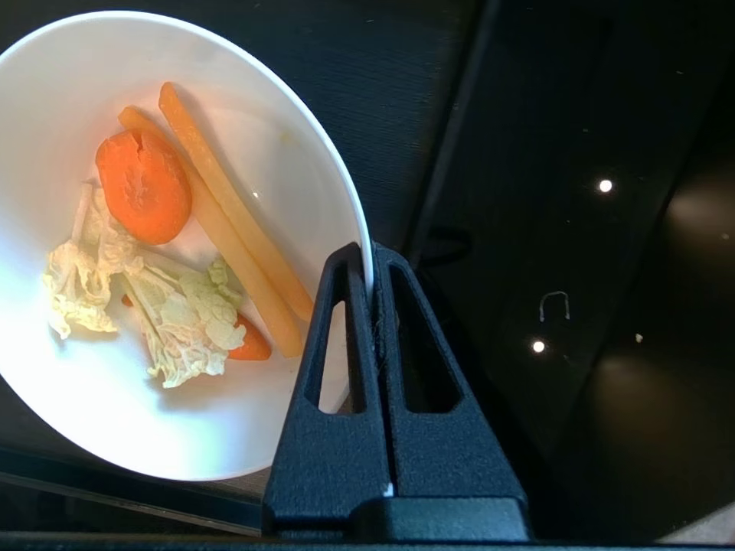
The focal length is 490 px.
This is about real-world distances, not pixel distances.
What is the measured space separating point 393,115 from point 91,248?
11.4 centimetres

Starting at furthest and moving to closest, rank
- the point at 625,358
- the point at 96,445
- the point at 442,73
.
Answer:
the point at 625,358
the point at 442,73
the point at 96,445

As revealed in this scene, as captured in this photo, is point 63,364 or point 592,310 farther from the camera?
point 592,310

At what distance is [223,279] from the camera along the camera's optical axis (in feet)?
0.54

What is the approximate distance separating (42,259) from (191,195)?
0.177 feet

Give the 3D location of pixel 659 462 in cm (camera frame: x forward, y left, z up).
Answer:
(22.6, -12.8, -8.3)

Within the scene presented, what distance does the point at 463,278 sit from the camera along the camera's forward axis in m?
0.20

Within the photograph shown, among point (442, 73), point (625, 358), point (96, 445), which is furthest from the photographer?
point (625, 358)

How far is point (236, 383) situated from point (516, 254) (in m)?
0.12

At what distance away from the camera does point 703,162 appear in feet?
0.64

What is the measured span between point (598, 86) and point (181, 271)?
16.4 centimetres

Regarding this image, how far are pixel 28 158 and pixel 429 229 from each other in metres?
0.14

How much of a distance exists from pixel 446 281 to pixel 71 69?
14.6 centimetres

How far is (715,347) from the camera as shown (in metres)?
0.21

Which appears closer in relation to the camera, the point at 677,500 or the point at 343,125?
the point at 343,125

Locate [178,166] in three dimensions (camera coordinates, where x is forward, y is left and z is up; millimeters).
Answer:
(153, 61, 35)

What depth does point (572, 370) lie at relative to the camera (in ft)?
0.70

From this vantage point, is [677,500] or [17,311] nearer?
[17,311]

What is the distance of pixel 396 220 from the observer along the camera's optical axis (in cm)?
18.7

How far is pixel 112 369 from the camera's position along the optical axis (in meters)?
0.16

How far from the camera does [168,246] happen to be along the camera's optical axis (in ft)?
0.55

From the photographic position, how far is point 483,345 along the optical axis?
20.8cm

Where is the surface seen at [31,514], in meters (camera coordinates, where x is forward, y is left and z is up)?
(0.217, 0.158, -0.113)
